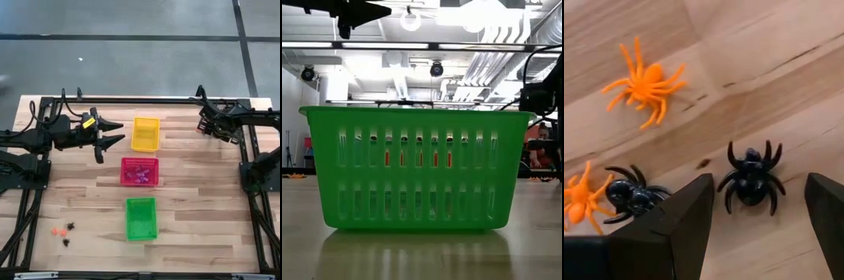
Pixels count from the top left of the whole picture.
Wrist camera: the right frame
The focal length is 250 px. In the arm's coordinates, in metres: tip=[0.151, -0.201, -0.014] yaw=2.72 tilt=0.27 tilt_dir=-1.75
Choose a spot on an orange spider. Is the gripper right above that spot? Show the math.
Orange spider: pixel (577, 198)
Spot straight below the gripper: (763, 182)
Error right in the image ≈ -0.078 m
Error up in the image ≈ -0.007 m
Image right, in the arm's axes = (cos(yaw), sin(yaw)) = (cos(2.72), sin(2.72)) = (-0.912, 0.409)
Image up, in the arm's axes = (-sin(yaw), cos(yaw)) = (-0.409, -0.912)
Move = error right × image right + error up × image up = -0.078 × (-0.912, 0.409) + (-0.007) × (-0.409, -0.912) = (0.074, -0.026) m
Goal = tip + move = (0.151, -0.201) + (0.074, -0.026) = (0.225, -0.227) m
Distance to move = √(0.074² + (-0.026)²) = 0.078 m
Lined up (within 0.02 m)? 0.078 ≥ 0.02, so no
